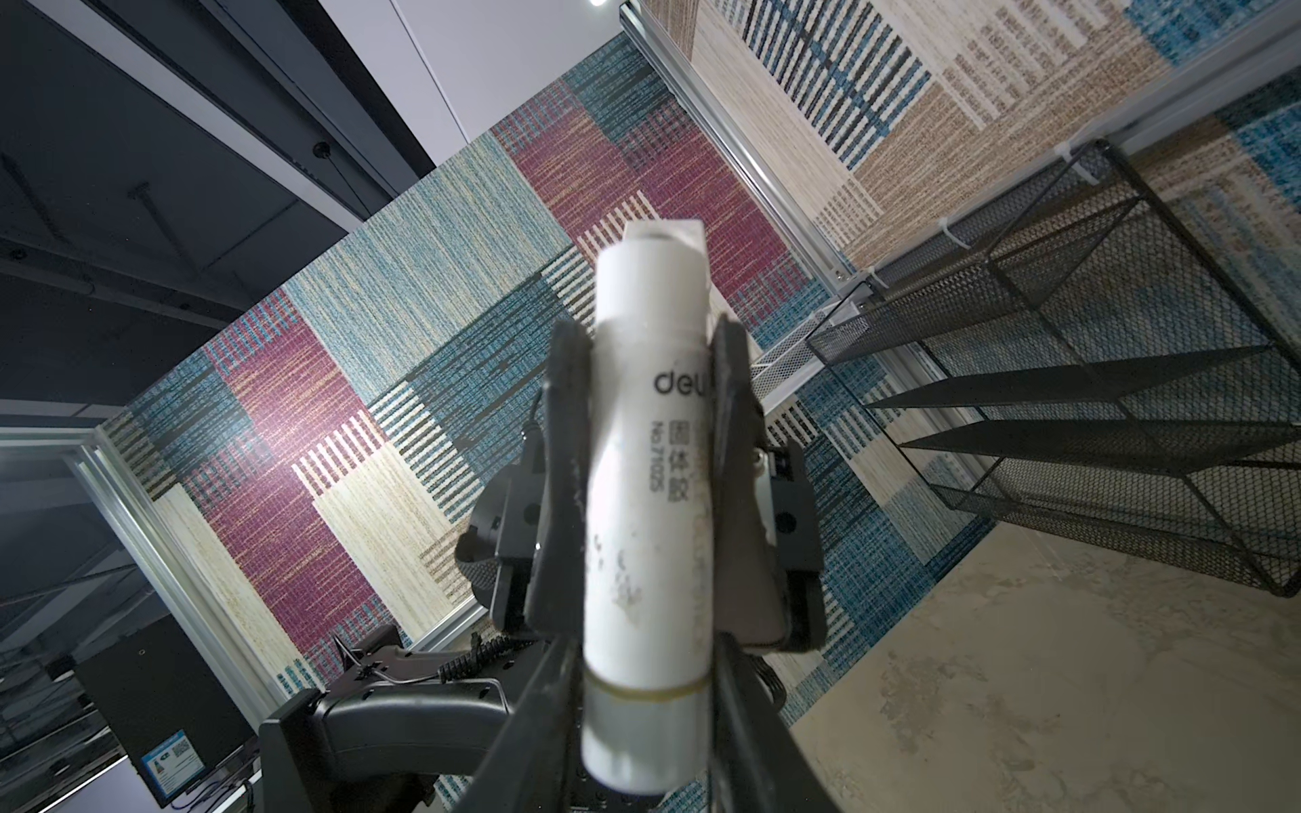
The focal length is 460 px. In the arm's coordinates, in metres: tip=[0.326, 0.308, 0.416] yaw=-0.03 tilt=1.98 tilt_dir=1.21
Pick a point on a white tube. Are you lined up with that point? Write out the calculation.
White tube: at (647, 492)
Going straight down, the gripper lands at: (638, 662)
Error right in the image: about 0.022 m
Error up in the image: about -0.017 m, ignoring height (the point only appears above the landing spot because of the viewpoint)
Image right, in the arm's axes = (cos(yaw), sin(yaw)) = (cos(-0.03), sin(-0.03)) = (1.000, -0.030)
Image up, in the arm's axes = (-sin(yaw), cos(yaw)) = (0.030, 1.000)
Move = error right * image right + error up * image up = 0.022 * (1.000, -0.030) + (-0.017) * (0.030, 1.000) = (0.021, -0.018) m
New position = tip + move = (0.326, 0.308) + (0.021, -0.018) = (0.347, 0.290) m
Distance to move = sqrt(0.021^2 + (-0.018)^2) = 0.028 m
Lined up (within 0.02 m)? 0.028 >= 0.02, so no
